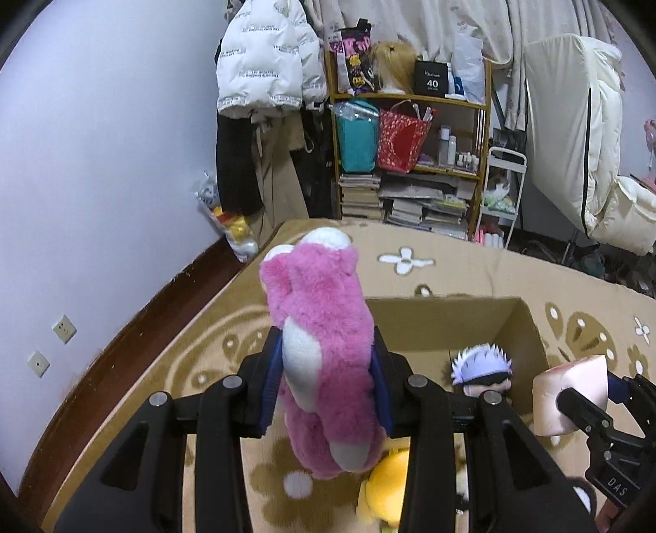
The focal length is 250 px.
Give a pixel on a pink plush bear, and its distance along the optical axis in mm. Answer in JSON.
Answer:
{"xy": [324, 328], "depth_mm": 99}

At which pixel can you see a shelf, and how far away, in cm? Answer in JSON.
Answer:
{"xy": [446, 170], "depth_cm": 99.2}

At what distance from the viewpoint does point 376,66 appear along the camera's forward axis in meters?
0.862

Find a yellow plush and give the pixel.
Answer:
(385, 490)

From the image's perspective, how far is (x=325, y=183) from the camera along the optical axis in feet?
3.990

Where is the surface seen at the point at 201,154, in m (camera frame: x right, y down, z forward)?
(-0.605, -0.543, 1.034)

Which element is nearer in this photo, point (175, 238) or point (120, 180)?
point (120, 180)

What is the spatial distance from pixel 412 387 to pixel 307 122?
1.267 meters

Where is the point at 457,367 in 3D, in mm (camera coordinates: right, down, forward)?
(159, 123, 265)

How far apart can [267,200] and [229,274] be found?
46.7cm

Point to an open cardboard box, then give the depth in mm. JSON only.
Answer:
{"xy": [525, 328], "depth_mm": 228}

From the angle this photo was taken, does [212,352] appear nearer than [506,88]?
Yes

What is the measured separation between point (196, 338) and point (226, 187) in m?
0.821

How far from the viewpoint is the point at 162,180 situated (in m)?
0.892

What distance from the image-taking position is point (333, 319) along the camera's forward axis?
0.100 meters

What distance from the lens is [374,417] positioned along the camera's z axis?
0.090 meters

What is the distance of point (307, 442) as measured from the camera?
101 mm

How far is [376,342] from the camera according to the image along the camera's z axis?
10.4 cm

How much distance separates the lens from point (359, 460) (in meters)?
0.088

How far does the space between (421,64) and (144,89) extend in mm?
1156

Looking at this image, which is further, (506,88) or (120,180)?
(506,88)
